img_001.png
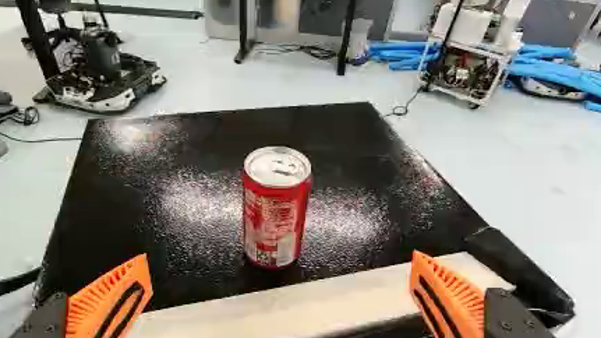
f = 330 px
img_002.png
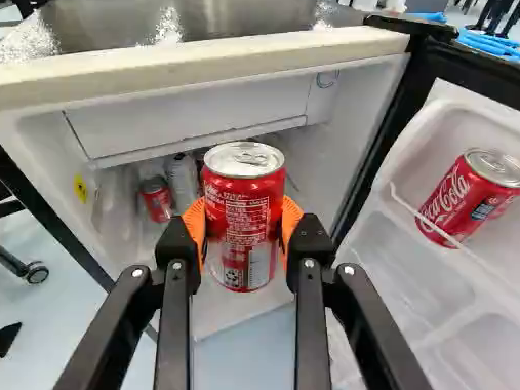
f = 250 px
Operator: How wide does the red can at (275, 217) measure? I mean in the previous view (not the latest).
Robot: 52 millimetres
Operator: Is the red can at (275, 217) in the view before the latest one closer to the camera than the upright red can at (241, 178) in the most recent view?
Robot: no
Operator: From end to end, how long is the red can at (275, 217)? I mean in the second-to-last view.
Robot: 110 millimetres
